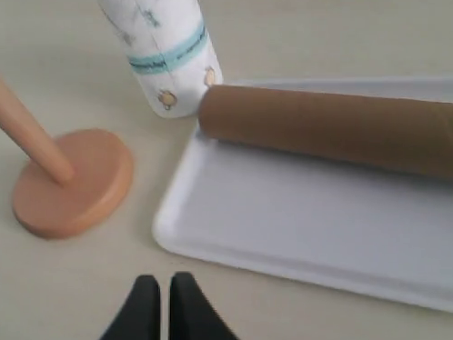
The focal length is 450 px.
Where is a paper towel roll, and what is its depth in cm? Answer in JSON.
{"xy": [156, 21], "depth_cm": 36.6}
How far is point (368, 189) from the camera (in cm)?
33.3
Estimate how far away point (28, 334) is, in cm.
35.8
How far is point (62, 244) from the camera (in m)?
0.407
